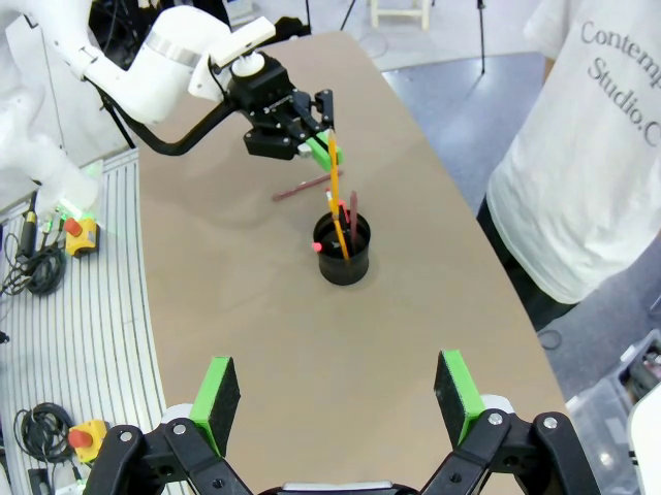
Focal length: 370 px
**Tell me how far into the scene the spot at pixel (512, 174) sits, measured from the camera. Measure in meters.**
Estimated at 0.659 meters.

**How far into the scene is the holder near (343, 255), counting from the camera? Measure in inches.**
I'd say 22.7 inches.

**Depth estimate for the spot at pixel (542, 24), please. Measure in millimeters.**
Around 483 millimeters.

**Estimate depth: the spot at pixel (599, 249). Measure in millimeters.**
I'd say 527 millimeters.

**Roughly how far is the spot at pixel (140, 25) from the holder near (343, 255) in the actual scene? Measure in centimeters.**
The distance is about 296.8 centimeters.

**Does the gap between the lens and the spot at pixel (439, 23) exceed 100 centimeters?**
Yes.

